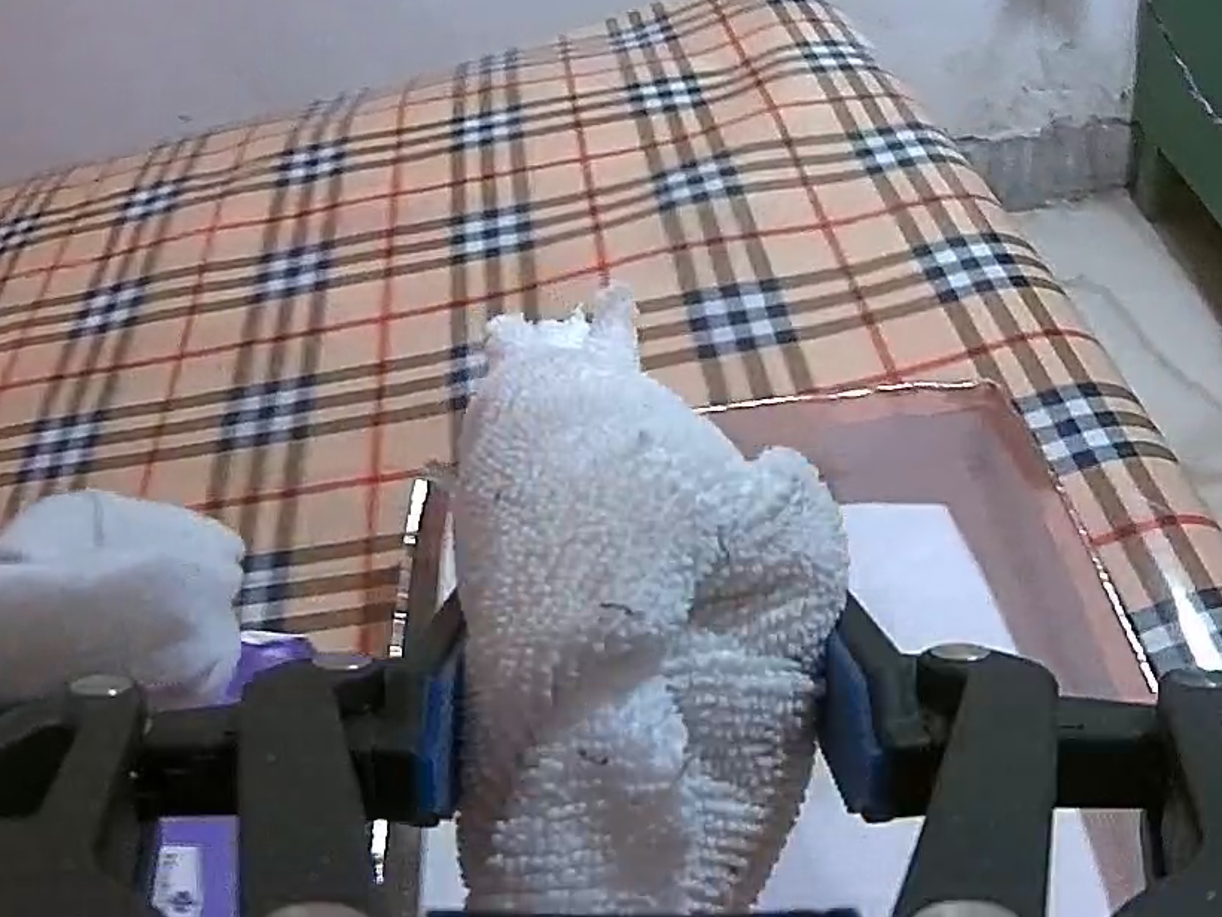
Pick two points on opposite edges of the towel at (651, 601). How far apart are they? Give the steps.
Physical span: about 4.1 cm
Edges: (464, 607), (848, 596)
Apparent span = sqrt((848 - 464)^2 + (607 - 596)^2) = 384 px
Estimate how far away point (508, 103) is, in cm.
58.5
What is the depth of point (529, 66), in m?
0.624
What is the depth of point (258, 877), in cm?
6.1
